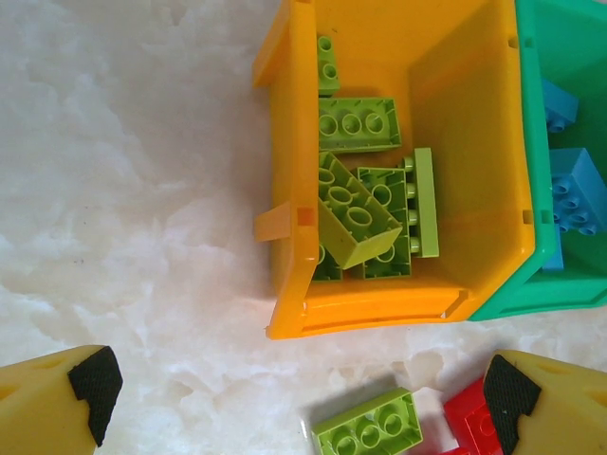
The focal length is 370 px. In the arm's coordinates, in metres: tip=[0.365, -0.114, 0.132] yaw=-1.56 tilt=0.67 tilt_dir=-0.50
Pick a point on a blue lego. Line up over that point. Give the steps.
Blue lego: at (579, 185)
Where the gripper would land: (220, 316)
Offset right in the image: about 0.192 m
Offset up in the image: about 0.076 m
Image right, in the arm's axes = (cos(yaw), sin(yaw)) = (cos(-1.56), sin(-1.56)) = (0.011, -1.000)
Image up, in the arm's axes = (-sin(yaw), cos(yaw)) = (1.000, 0.011)
Move = offset right * image right + offset up * image up = 0.192 * (0.011, -1.000) + 0.076 * (1.000, 0.011) = (0.078, -0.191) m
Goal = tip + move = (0.365, -0.114) + (0.078, -0.191) = (0.443, -0.305) m
Length of the move = sqrt(0.078^2 + (-0.191)^2) = 0.206 m
Lined up to begin with (within 0.02 m)? 0.206 >= 0.02, so no
